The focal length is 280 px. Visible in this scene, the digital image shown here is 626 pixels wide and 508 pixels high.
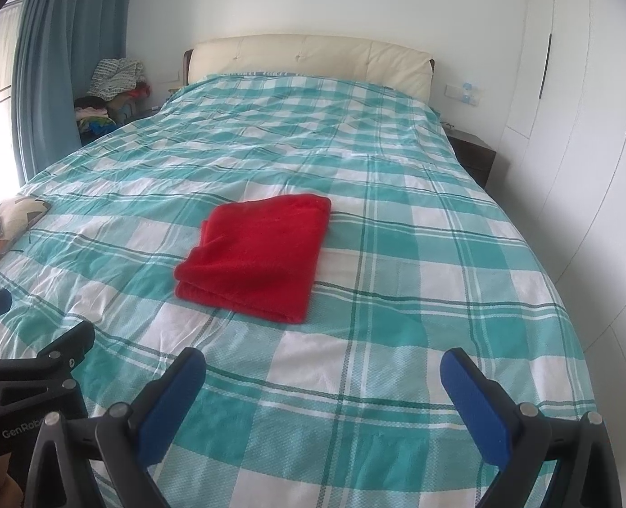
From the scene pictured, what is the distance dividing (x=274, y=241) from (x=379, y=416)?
0.27 meters

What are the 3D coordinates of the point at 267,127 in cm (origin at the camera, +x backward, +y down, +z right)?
(-103.0, -51.2, -18.6)

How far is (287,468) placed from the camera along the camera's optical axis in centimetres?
19.7

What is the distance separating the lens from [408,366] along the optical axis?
284mm

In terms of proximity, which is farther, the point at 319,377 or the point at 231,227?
the point at 231,227

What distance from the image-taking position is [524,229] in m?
1.28

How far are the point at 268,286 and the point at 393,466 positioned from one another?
25.0 cm

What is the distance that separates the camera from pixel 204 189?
1.851 feet

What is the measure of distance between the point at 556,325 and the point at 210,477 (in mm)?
504

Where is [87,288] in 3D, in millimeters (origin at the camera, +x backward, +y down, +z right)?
(-340, 49, -369)

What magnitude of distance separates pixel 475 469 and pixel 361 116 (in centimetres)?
139.3

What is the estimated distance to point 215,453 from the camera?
0.653 feet

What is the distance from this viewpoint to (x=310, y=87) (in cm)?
134.3

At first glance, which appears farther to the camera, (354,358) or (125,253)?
(125,253)

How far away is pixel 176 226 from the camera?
473 millimetres

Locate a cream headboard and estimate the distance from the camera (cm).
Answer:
[310,60], 139.9 cm

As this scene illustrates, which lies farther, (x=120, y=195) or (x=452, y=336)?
(x=120, y=195)

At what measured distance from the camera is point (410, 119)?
125.0cm
